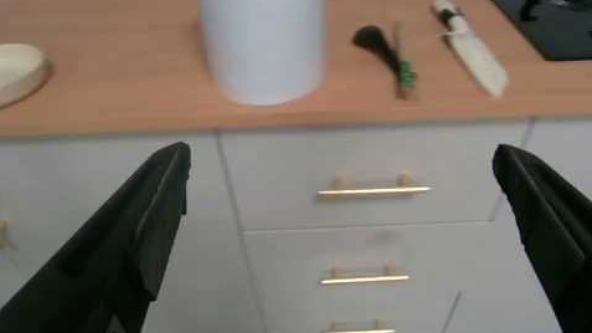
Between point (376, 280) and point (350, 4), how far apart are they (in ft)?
1.431

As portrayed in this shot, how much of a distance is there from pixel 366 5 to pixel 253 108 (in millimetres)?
292

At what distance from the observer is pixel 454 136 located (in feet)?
1.529

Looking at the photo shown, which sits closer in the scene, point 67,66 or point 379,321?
point 67,66

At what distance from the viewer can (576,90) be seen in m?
0.444

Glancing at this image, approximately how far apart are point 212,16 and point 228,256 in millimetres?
381

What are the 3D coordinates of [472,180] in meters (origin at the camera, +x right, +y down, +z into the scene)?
(0.230, 0.019, 0.521)

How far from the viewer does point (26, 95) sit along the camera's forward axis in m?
0.472

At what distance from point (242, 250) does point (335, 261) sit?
0.149 m

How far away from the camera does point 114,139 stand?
46.8cm

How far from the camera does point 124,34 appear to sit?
1.876 ft

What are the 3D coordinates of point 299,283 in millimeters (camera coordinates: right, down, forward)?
(7, 203, 705)

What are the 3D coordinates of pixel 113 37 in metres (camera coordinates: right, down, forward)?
(-0.249, -0.176, 0.567)

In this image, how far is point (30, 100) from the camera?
1.537 ft

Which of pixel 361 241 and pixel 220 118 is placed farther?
pixel 361 241

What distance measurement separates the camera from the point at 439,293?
734 mm

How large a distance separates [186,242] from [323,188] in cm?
23.3

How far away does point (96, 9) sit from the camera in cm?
63.8

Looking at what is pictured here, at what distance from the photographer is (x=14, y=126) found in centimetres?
43.9

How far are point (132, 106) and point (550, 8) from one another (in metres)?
0.596
